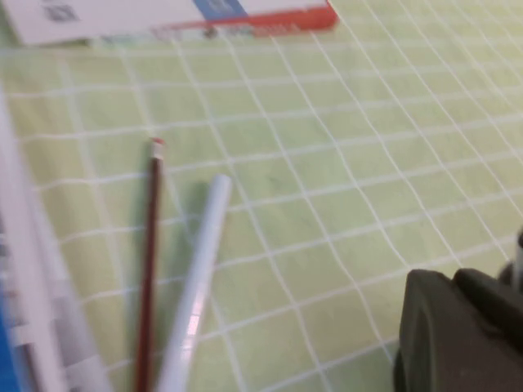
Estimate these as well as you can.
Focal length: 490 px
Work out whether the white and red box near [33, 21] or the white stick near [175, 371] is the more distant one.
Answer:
white and red box
